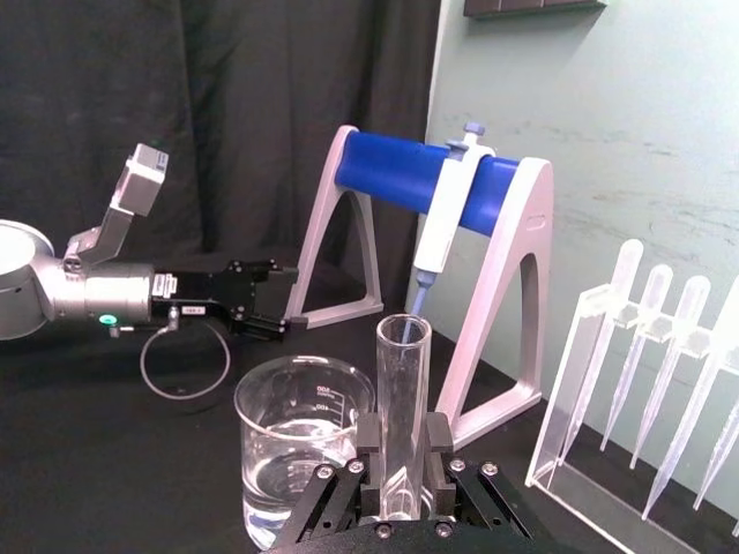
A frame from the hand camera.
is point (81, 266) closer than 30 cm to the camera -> No.
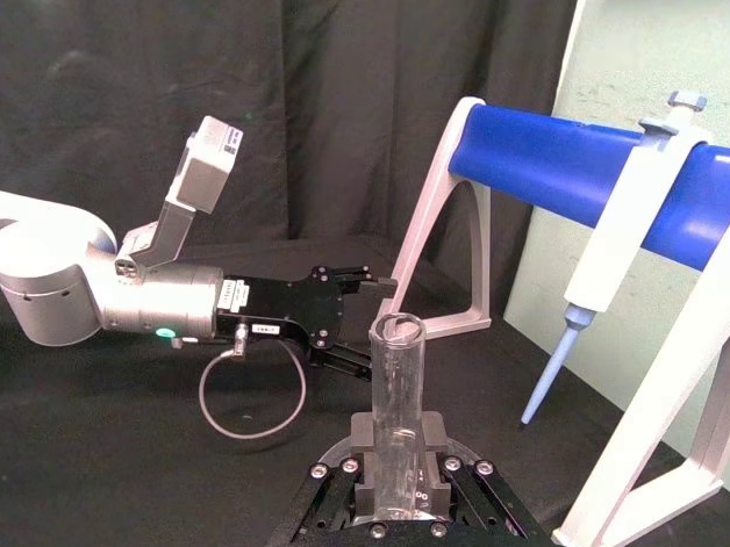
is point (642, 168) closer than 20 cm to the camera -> No.
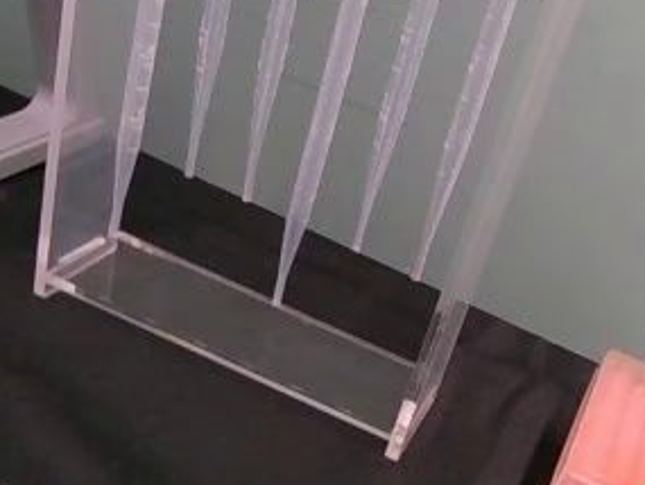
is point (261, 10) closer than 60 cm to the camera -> No.
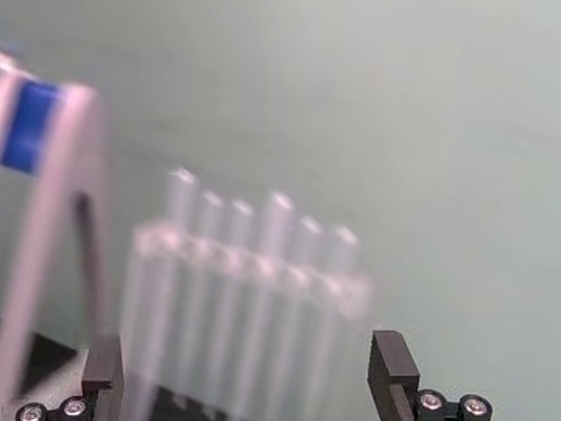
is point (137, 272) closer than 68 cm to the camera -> Yes.
